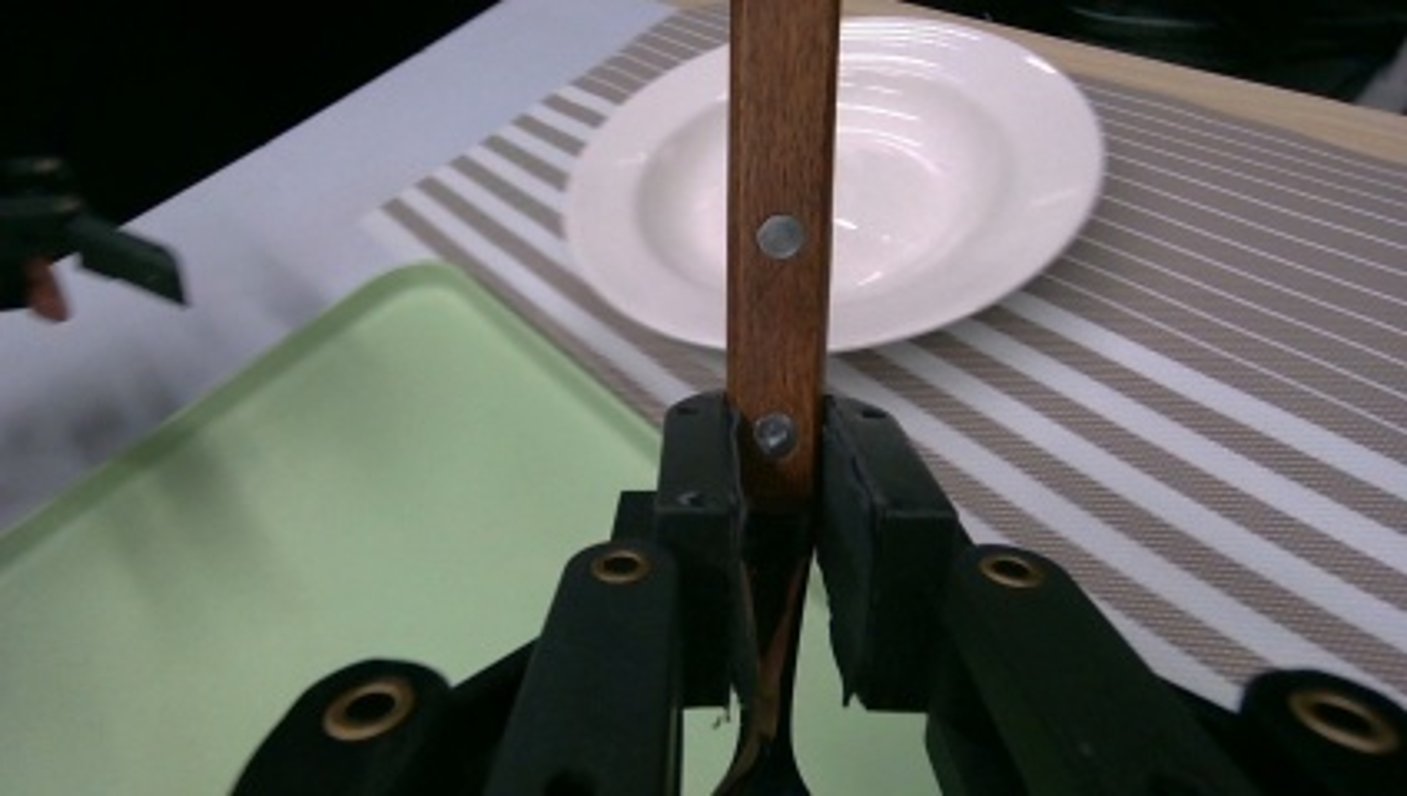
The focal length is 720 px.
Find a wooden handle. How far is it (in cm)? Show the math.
Position in the image: (784, 44)
Edge pixels: (726, 250), (826, 252)
Apparent size = √((826 − 726)² + (252 − 250)²) = 100 px
Physical size ≈ 1.1 cm
Depth = focal length × physical size ÷ apparent size = 720 × 1.1 ÷ 100 = 7.9 cm
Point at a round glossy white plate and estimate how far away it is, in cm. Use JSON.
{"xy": [970, 140], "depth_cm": 30.3}
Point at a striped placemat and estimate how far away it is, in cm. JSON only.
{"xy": [1156, 416], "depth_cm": 23.1}
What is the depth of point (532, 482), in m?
0.263
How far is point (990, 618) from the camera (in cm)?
6.0
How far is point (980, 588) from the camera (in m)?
0.064
